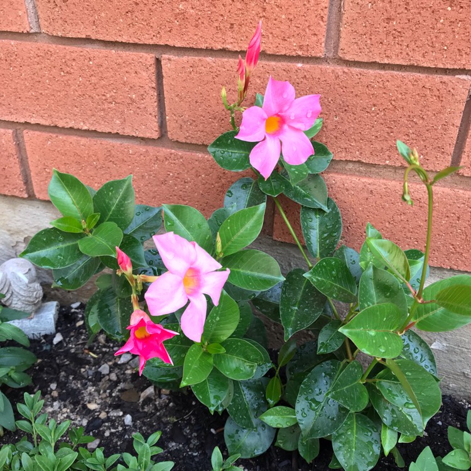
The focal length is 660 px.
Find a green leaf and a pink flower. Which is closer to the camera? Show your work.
Green leaf: at (319, 402), depth ≈ 54.5 cm
Pink flower: at (185, 282), depth ≈ 45.5 cm
Depths: 45.5 < 54.5
Answer: pink flower
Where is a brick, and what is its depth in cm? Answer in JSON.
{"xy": [128, 161], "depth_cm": 66.7}
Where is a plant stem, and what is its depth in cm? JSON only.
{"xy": [292, 232], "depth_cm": 57.6}
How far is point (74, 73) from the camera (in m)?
0.638
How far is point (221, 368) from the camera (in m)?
0.529
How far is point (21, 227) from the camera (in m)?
0.757
